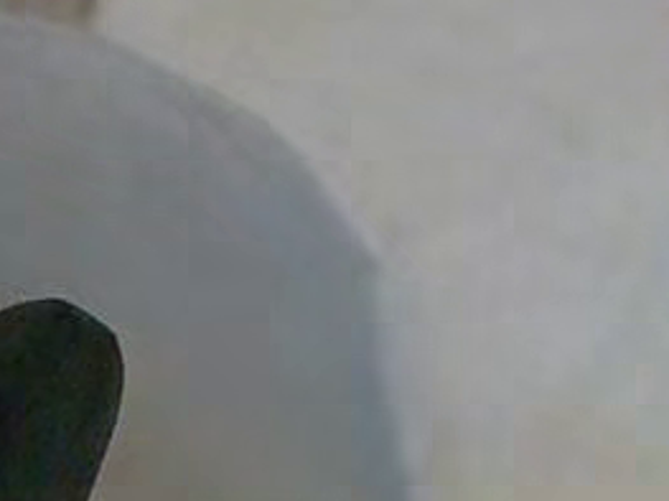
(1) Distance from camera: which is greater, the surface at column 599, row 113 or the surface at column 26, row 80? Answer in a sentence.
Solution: In this photo, of the surface at column 599, row 113 and the surface at column 26, row 80, the more distant one is the surface at column 599, row 113.
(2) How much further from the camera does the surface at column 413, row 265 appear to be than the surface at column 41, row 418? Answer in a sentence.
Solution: The distance from the camera to the surface at column 413, row 265 exceeds that to the surface at column 41, row 418 by 36.5 cm.
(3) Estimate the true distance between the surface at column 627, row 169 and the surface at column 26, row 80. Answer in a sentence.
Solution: Measured in 3D, the distance from the surface at column 627, row 169 to the surface at column 26, row 80 is 27.4 cm.
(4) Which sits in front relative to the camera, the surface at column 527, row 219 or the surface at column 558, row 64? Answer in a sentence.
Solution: The surface at column 527, row 219 and the surface at column 558, row 64 differ in depth, and the closer of them is the surface at column 527, row 219.
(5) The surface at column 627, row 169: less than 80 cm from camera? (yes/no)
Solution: Yes.
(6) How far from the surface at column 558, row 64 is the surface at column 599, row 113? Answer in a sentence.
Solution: Taking depth into account, the surface at column 599, row 113 and the surface at column 558, row 64 are 5.6 cm apart.
